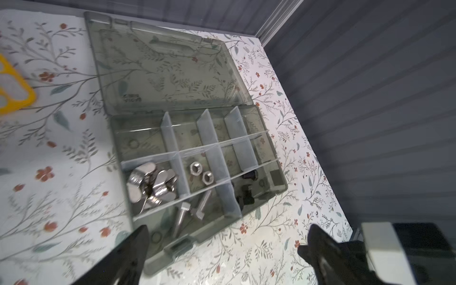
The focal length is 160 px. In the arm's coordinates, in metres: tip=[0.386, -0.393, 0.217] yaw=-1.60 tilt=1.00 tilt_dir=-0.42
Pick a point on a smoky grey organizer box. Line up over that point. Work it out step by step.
Smoky grey organizer box: pixel (184, 114)
Where the gripper would land: (161, 226)
Error right in the picture ≈ 0.006 m
Error up in the picture ≈ 0.173 m
Picture right, in the arm's axes = (cos(yaw), sin(yaw)) = (cos(-1.60), sin(-1.60)) = (-0.029, -1.000)
Picture up, in the arm's axes = (-sin(yaw), cos(yaw)) = (1.000, -0.029)
Move = error right × picture right + error up × picture up = 0.006 × (-0.029, -1.000) + 0.173 × (1.000, -0.029) = (0.173, -0.011) m
Target = tip + move = (0.386, -0.393) + (0.173, -0.011) = (0.559, -0.404) m
Length of the move = √(0.173² + (-0.011)²) = 0.173 m
Lined up to begin with (within 0.02 m)? 0.173 ≥ 0.02, so no
